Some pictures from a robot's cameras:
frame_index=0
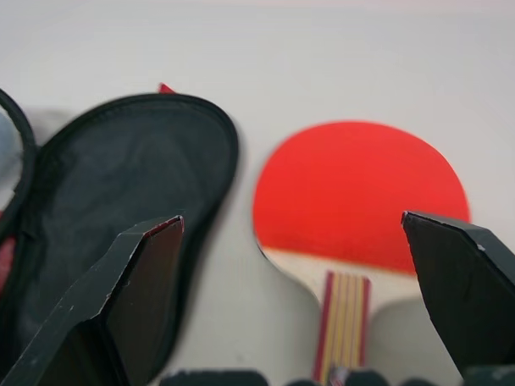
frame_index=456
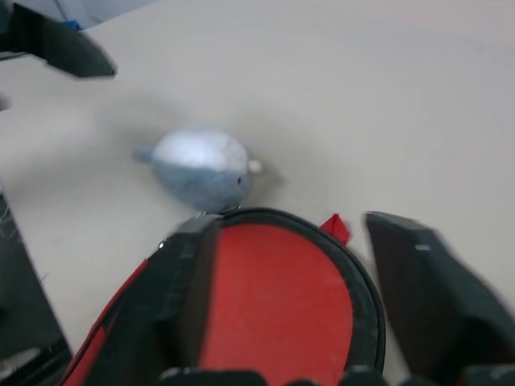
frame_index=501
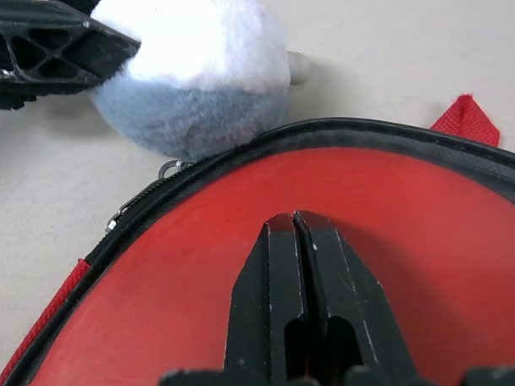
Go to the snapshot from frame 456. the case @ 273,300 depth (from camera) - 21.8 cm.
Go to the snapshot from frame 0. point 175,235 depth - 9.6 cm.
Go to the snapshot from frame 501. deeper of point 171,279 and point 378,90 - Point 378,90.
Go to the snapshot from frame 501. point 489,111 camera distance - 13.1 cm.
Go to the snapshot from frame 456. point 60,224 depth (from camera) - 29.7 cm.
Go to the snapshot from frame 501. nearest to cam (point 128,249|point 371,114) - Point 128,249.
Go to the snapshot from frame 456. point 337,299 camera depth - 21.0 cm.
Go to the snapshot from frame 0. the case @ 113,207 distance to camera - 24.0 cm.
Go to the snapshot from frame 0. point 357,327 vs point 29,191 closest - Point 357,327.
